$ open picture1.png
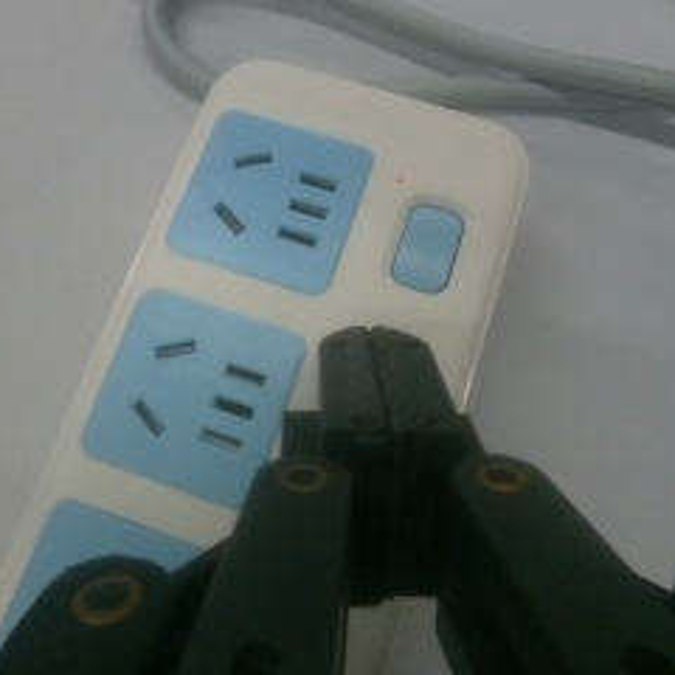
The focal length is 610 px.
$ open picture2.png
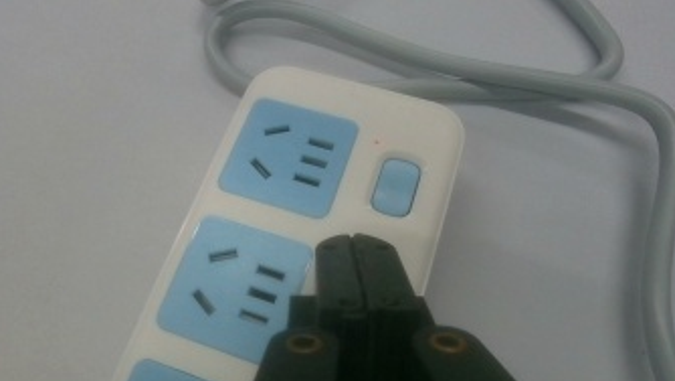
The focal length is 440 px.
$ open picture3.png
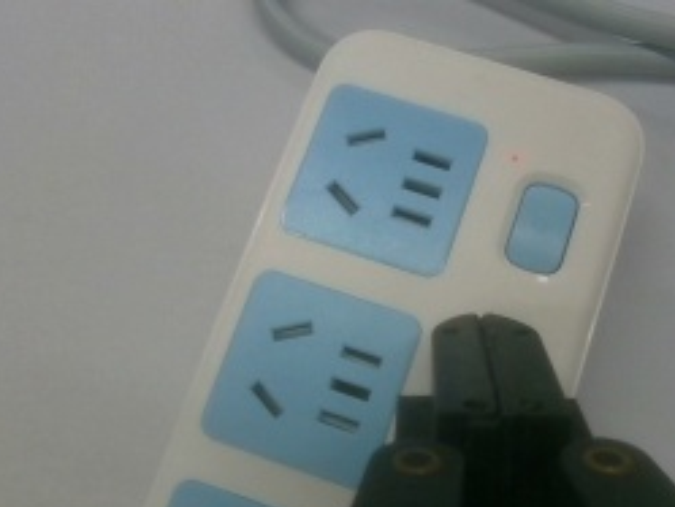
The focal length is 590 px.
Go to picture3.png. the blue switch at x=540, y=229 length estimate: 1.8 centimetres
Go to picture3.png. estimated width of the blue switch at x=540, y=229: 1.1 centimetres
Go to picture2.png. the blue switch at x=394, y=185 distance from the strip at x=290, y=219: 3.2 centimetres
